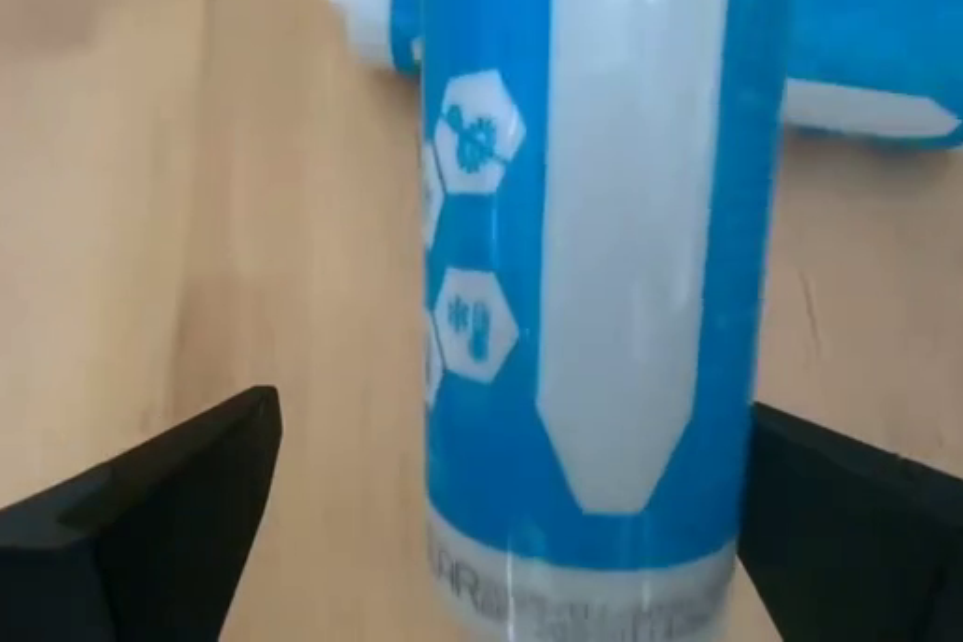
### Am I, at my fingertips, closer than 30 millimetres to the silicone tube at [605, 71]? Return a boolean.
False

